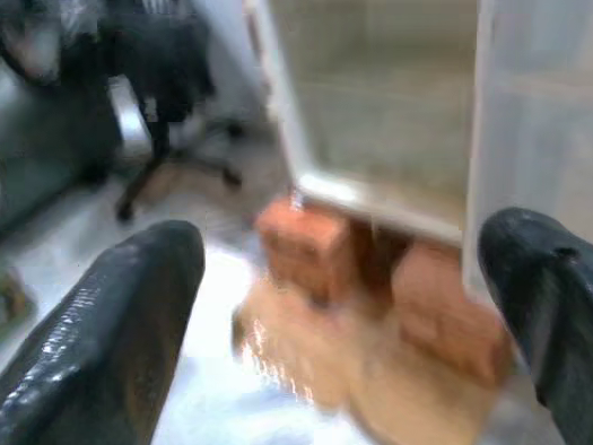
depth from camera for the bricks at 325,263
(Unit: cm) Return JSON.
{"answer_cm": 95.9}
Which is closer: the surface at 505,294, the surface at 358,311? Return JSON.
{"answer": "surface at 505,294"}
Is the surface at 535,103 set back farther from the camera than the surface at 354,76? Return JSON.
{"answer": false}
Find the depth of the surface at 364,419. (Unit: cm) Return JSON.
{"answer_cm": 87.4}
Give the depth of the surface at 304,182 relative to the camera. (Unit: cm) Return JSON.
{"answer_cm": 103.1}
